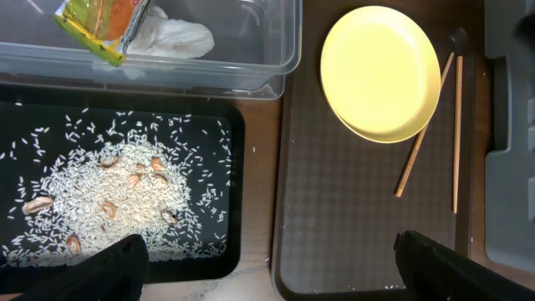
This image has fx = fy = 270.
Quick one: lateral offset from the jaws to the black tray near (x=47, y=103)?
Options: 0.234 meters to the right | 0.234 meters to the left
0.234 meters to the left
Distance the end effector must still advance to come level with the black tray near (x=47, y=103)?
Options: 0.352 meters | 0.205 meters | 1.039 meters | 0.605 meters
0.205 meters
